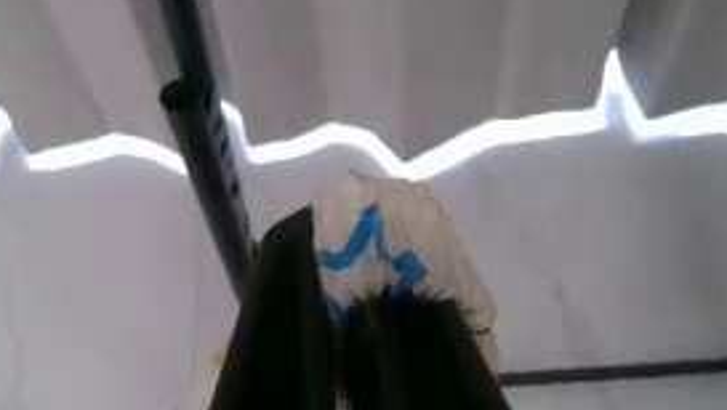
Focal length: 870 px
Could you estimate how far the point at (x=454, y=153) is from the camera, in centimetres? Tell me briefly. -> Along the camera's viewing axis, the point at (x=454, y=153) is 133 cm out.
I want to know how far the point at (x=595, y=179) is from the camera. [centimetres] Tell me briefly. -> The distance between the lens and the point at (x=595, y=179) is 131 cm.
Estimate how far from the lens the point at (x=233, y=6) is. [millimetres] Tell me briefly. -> From the viewpoint of this photo, the point at (x=233, y=6) is 1103 mm away.
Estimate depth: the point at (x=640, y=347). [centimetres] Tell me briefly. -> The camera is separated from the point at (x=640, y=347) by 119 cm.
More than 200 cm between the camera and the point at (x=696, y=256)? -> No
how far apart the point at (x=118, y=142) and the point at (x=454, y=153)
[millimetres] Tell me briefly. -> distance from the point at (x=118, y=142) to the point at (x=454, y=153) is roughly 515 mm
